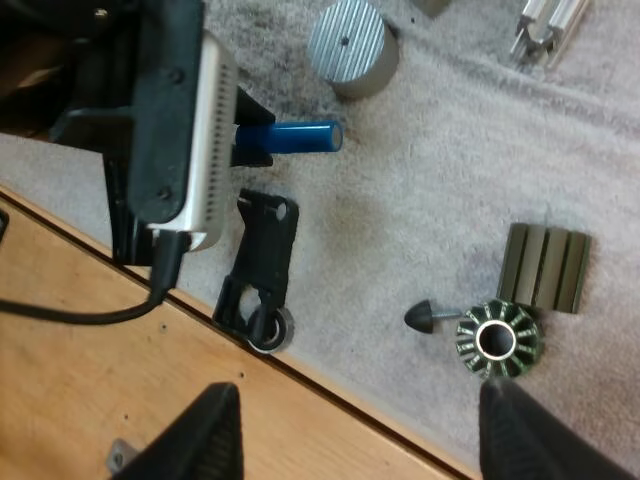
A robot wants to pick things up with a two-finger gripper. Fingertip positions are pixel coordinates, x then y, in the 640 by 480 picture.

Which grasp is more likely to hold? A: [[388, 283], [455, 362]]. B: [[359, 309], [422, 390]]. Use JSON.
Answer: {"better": "A", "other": "misses"}

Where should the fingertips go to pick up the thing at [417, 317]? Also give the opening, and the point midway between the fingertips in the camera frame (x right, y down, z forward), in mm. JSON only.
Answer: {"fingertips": [[420, 282], [425, 352]], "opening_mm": 40, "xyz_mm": [55, 38, 350]}

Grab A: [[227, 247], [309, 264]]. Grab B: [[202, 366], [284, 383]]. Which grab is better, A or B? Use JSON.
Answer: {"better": "A", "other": "misses"}

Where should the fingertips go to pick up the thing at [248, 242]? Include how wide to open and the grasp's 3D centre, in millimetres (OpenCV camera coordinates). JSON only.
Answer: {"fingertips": [[224, 263], [302, 278]], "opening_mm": 58, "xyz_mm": [-42, 13, 392]}

